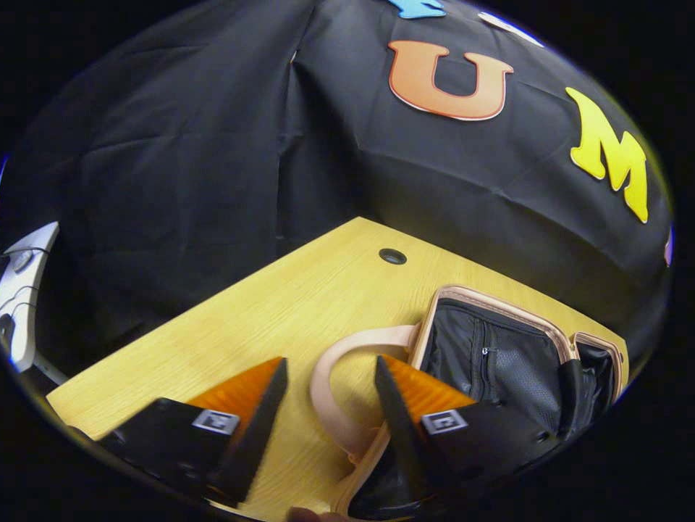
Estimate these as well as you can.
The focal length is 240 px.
<question>Which one is more in the foreground, point column 386, row 190 or point column 268, row 294?
A) point column 386, row 190 B) point column 268, row 294</question>
<answer>B</answer>
<question>Which lies at the greater depth: point column 272, row 254 or point column 344, row 89?
A) point column 272, row 254 B) point column 344, row 89</question>
<answer>A</answer>
<question>Compared to point column 363, row 288, how much farther from the lens is point column 352, row 175?
A) 39.8cm B) 22.4cm</question>
<answer>B</answer>
<question>Range to point column 465, row 235?
A) 99.1cm B) 45.2cm</question>
<answer>B</answer>
<question>Quick check: how far is point column 465, row 235 from point column 344, row 89?
A) 46.7cm B) 23.5cm C) 92.5cm D) 183.4cm</question>
<answer>A</answer>
<question>Checking: how far is point column 363, row 288 from point column 272, row 254?
A) 25.2cm B) 76.5cm C) 36.5cm D) 52.8cm</question>
<answer>C</answer>
